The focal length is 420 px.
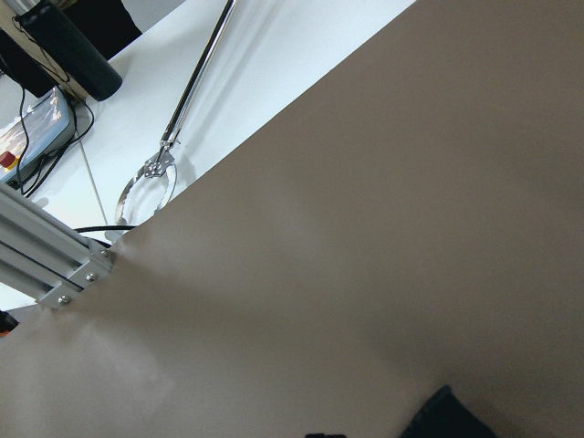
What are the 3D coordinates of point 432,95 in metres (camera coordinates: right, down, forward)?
(0.115, -0.101, 0.347)

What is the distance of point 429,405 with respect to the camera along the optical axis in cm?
22.0

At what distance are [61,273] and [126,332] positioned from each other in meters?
0.085

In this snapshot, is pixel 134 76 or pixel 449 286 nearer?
pixel 449 286

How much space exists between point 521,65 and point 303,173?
0.188m

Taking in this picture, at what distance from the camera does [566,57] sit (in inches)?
12.15

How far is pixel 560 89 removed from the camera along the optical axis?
0.969 ft

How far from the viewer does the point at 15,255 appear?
34.1cm

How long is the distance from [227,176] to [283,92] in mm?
227

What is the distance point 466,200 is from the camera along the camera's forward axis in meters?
0.280

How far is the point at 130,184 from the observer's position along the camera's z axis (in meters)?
0.571

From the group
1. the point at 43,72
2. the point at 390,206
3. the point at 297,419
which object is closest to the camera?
the point at 297,419

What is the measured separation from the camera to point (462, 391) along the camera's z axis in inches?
8.64

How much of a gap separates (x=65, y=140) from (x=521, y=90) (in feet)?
2.388

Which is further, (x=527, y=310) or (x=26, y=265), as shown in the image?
(x=26, y=265)

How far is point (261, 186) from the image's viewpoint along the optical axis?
37.3 cm

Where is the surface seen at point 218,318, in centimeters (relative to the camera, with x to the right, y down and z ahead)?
(-5.5, 7.5, 31.4)

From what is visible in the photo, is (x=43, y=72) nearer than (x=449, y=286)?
No

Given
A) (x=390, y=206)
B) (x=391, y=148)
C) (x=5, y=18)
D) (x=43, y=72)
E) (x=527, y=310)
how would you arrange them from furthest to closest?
(x=43, y=72)
(x=5, y=18)
(x=391, y=148)
(x=390, y=206)
(x=527, y=310)

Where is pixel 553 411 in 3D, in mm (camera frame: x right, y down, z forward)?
(123, 91, 198)

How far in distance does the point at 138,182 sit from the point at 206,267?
29.1 centimetres

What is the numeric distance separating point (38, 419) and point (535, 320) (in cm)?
36.1

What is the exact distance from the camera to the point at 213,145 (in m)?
0.576
